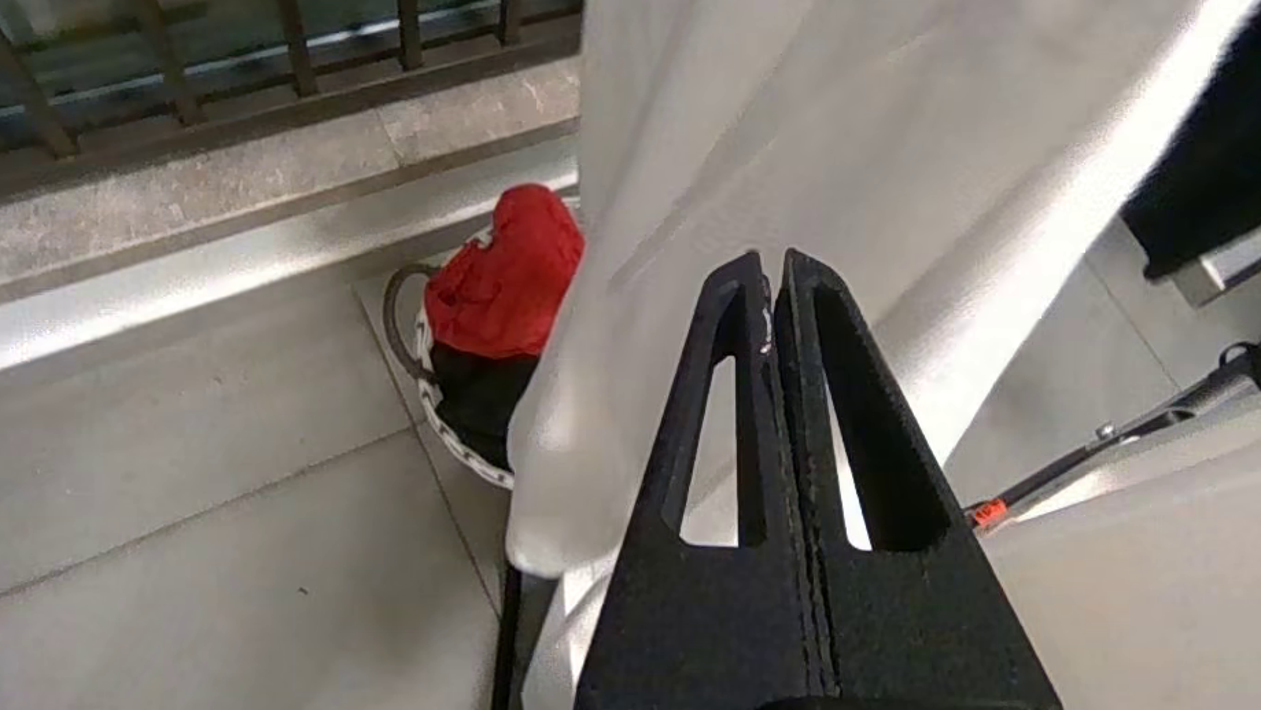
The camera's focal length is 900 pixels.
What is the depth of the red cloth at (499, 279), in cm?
97.5
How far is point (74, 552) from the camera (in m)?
1.031
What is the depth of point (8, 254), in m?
0.925
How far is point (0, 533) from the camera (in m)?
1.020
